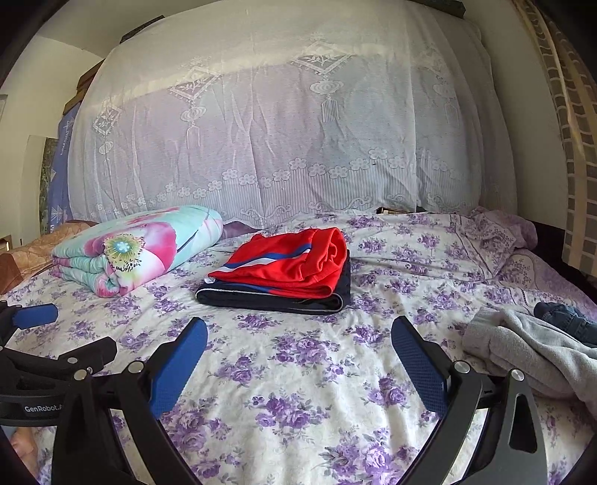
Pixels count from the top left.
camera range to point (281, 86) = 57.5 cm.
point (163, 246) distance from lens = 43.2 cm.
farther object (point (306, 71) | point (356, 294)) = Point (306, 71).
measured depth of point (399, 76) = 49.8 cm.
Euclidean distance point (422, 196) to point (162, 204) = 84.9 cm.
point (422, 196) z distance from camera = 57.1 cm.
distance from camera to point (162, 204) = 70.4 cm.
